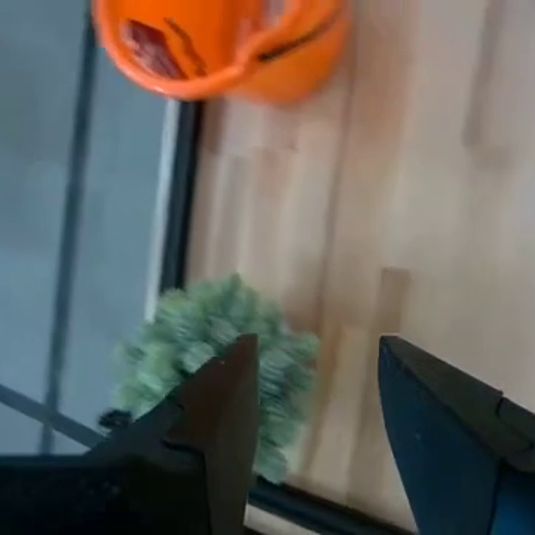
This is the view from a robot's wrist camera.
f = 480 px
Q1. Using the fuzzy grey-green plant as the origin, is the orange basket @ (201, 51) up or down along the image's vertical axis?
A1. up

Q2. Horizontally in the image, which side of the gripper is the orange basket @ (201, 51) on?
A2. left

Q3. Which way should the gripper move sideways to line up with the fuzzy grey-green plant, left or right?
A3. left

